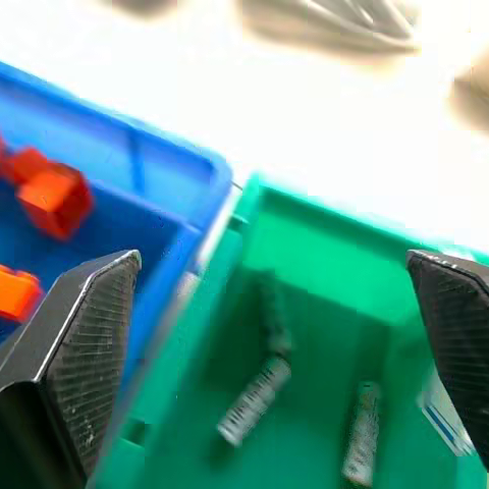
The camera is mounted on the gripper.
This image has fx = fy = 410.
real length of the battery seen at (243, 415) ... 1.9 inches
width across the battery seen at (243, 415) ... 0.5 inches
